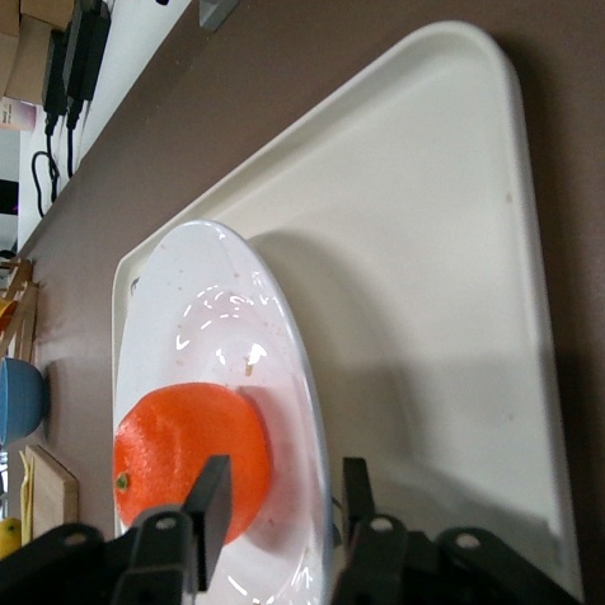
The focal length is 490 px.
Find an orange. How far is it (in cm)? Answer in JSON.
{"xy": [192, 459], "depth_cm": 19.3}
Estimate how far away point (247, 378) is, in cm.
23.8
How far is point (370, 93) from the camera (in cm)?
18.3
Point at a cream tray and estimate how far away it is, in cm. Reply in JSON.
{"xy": [418, 254], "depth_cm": 16.9}
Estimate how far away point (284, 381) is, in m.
0.214
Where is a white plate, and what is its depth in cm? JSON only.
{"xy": [216, 319], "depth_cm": 25.6}
